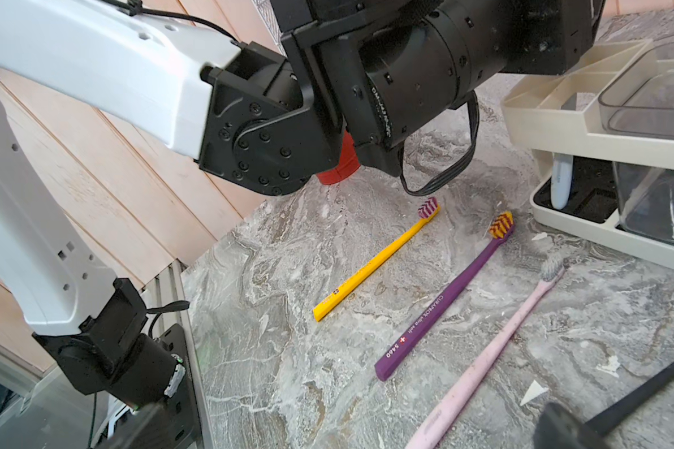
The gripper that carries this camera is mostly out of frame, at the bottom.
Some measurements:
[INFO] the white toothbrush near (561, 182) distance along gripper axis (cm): 23.4
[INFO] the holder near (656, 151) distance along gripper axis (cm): 14.9
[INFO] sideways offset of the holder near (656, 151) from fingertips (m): right 0.173
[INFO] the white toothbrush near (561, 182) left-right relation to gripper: right
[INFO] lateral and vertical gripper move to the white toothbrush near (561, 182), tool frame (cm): right 17.2; down 3.4
